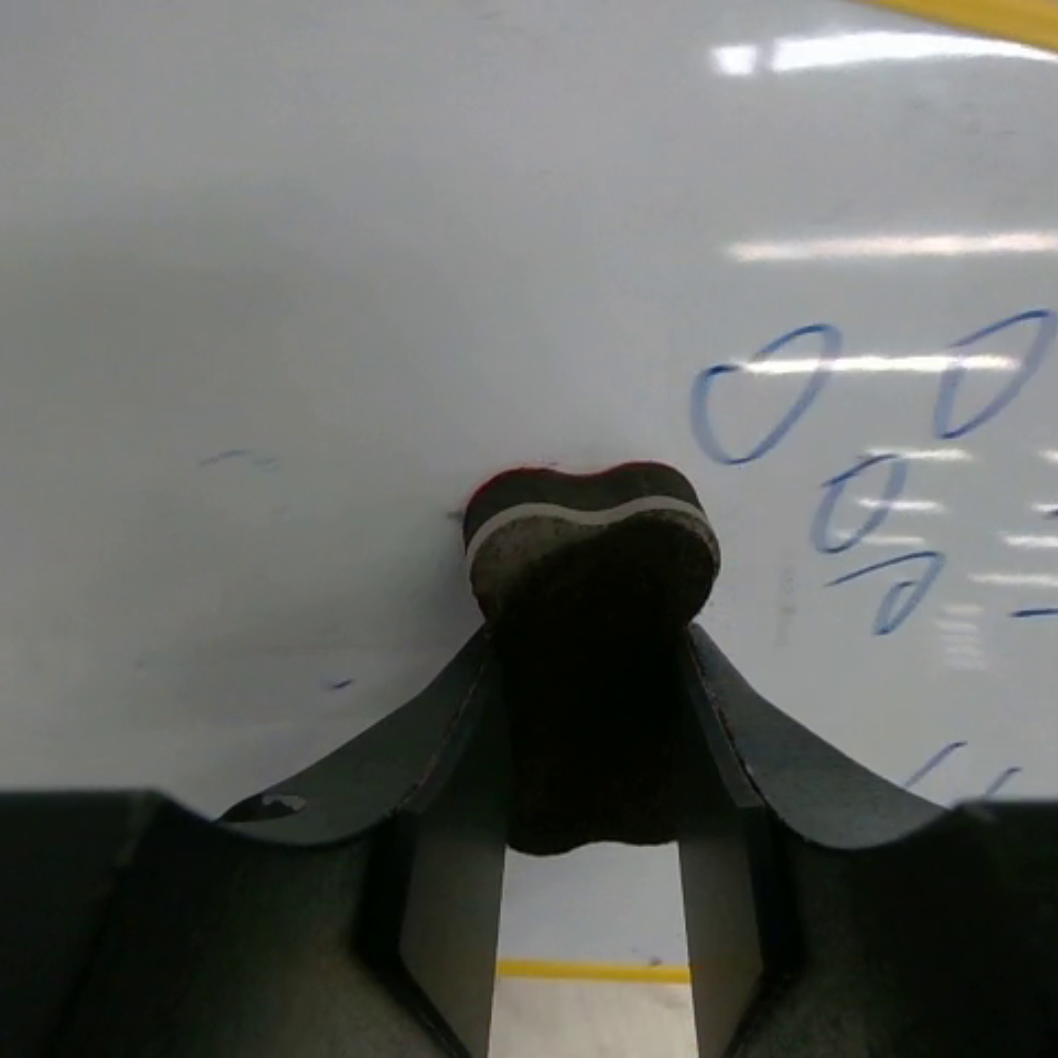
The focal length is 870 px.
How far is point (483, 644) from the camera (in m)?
0.133
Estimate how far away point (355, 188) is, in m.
0.123
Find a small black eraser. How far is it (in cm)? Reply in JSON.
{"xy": [591, 563], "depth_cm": 13.5}
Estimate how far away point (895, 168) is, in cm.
12.7
